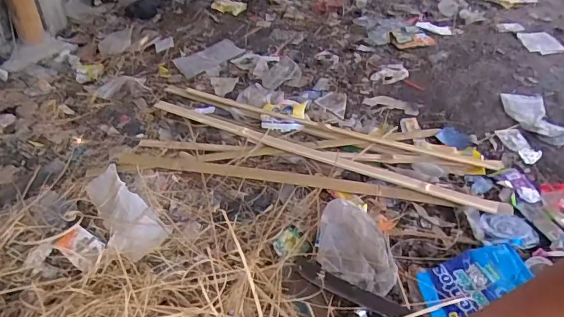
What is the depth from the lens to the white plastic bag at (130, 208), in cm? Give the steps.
Edges: (90, 181), (149, 252)
Physical size parallel to the image plane ≈ 19.7 cm
Apparent size = sqrt((149 - 90)^2 + (252 - 181)^2) = 92 px
Focal length ≈ 450 px
Distance = focal length * physical size / apparent size = 450 * 19.7 / 92 = 96.4 cm
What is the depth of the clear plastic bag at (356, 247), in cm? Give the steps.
Edges: (317, 229), (397, 267)
Physical size parallel to the image plane ≈ 16.9 cm
Apparent size = sqrt((397 - 317)^2 + (267 - 229)^2) = 89 px
Distance = focal length * physical size / apparent size = 450 * 16.9 / 89 = 85.4 cm
